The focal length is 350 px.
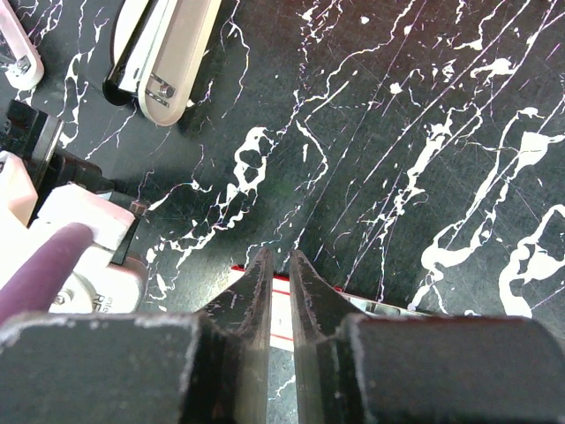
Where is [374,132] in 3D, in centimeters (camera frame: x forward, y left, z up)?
(20.5, -5.3, 4.9)

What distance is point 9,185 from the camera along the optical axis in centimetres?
12.9

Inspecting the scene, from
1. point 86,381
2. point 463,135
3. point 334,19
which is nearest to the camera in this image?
point 86,381

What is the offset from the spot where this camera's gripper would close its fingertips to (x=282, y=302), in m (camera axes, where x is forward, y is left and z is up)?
(0.051, 0.001, -0.031)

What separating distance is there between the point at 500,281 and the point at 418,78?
4.81 inches

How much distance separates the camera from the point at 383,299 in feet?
0.646

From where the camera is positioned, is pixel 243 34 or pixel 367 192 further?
pixel 243 34

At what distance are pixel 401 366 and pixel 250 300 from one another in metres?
0.059

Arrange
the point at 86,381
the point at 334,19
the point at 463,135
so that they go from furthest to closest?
the point at 334,19, the point at 463,135, the point at 86,381

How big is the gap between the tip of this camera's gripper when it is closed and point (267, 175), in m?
0.085

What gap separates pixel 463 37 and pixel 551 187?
9.6cm

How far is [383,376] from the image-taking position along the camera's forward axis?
1.65 inches

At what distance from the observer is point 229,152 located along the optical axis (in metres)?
0.229

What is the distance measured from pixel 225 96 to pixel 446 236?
164 millimetres

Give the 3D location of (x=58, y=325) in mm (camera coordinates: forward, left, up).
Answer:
(34, 23, -11)

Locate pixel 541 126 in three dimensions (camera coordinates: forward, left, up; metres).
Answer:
(0.182, -0.136, 0.047)

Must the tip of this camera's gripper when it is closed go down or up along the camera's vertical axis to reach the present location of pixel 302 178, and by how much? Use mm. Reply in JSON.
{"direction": "up", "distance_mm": 42}

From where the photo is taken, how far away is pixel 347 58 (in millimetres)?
213

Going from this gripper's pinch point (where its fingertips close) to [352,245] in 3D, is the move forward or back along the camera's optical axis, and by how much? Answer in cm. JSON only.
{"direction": "forward", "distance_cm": 5.4}

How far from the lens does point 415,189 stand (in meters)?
0.197

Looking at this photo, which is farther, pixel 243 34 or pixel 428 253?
pixel 243 34

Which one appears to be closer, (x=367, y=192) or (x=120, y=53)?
(x=367, y=192)

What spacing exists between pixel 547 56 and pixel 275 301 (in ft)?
0.657

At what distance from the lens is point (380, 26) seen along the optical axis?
20.9 cm

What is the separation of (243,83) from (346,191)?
101 mm

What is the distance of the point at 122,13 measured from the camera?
0.228m

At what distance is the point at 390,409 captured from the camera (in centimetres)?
4.0
